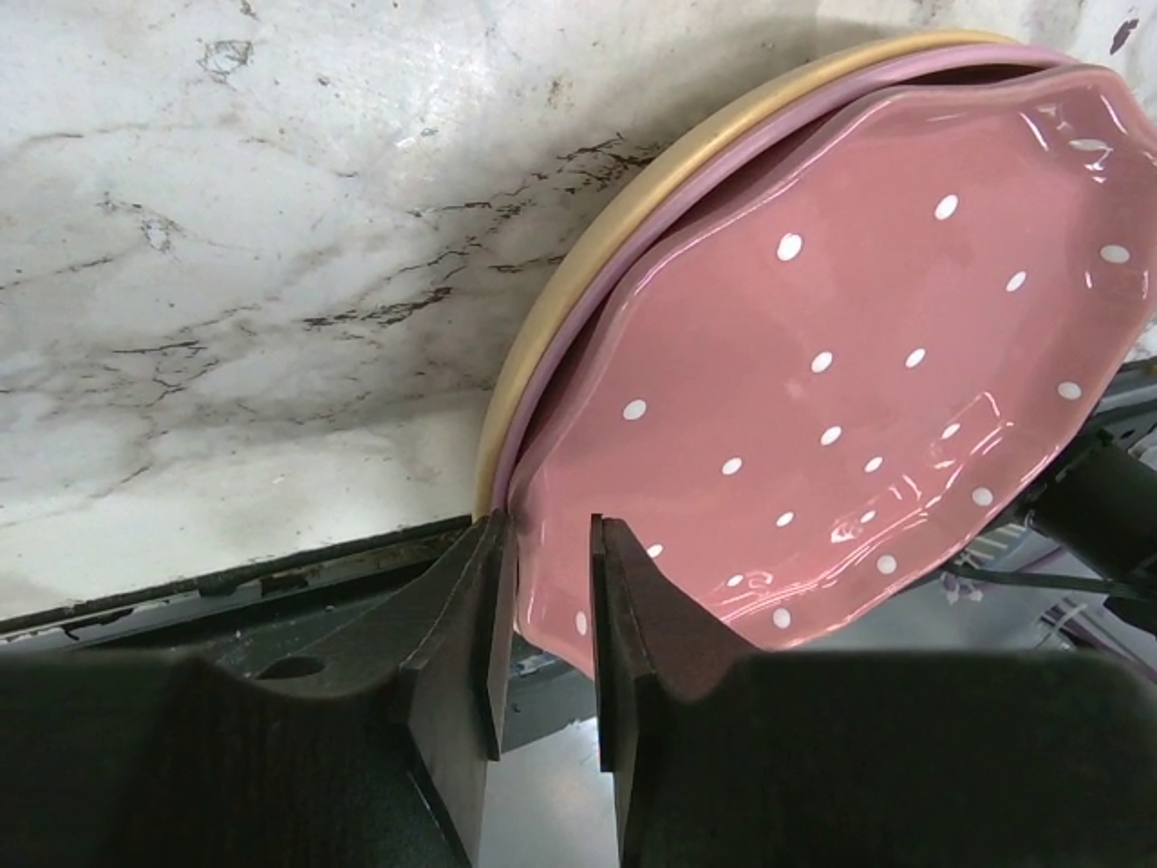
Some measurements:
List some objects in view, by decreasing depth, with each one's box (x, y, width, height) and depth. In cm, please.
- mauve plate: [510, 67, 647, 606]; 18.8 cm
- mauve plate: [479, 43, 597, 465]; 13.6 cm
- beige plate: [475, 31, 539, 483]; 12.7 cm

